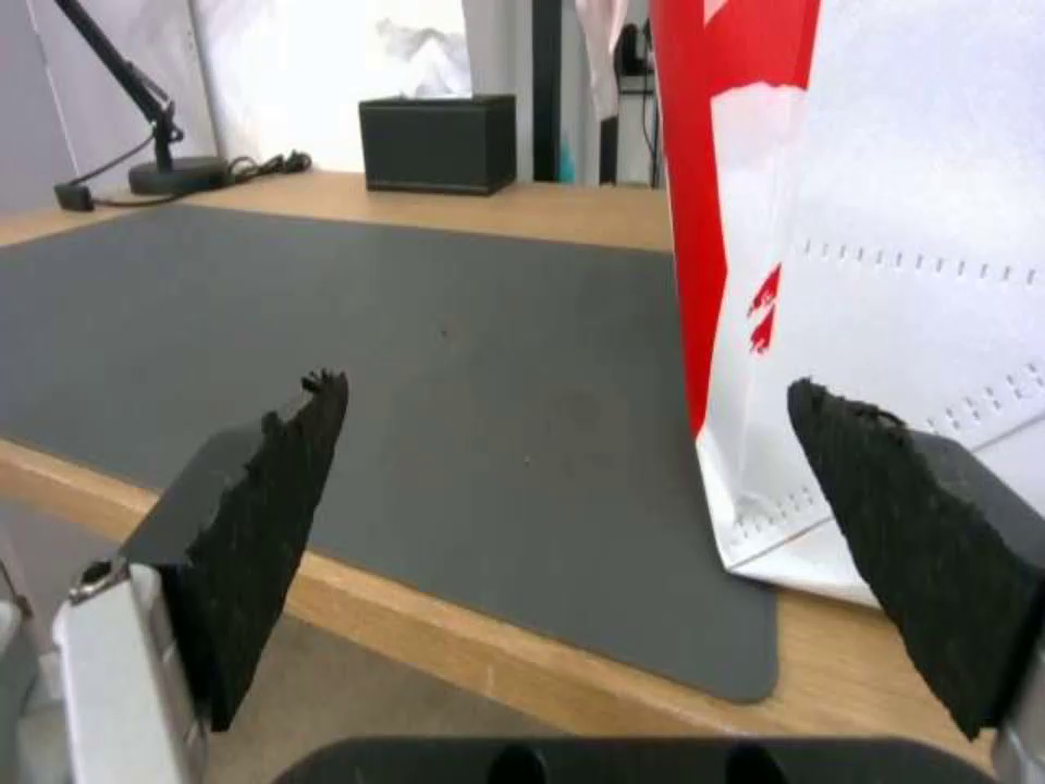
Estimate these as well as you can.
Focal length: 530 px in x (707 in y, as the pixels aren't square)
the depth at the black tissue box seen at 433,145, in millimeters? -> 754 millimeters
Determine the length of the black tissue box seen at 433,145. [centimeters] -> 22.6 centimeters
